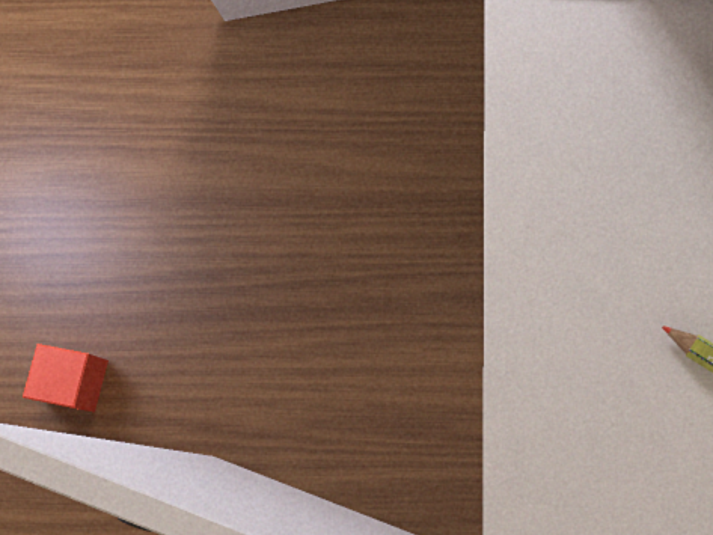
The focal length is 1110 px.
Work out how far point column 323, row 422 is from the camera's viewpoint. 887 millimetres
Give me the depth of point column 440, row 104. 927 millimetres
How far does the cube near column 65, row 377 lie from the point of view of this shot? 884 millimetres
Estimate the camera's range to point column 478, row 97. 923 millimetres
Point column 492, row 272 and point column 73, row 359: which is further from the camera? Point column 73, row 359
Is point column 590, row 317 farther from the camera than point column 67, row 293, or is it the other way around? Point column 67, row 293
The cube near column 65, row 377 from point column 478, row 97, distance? 398 millimetres
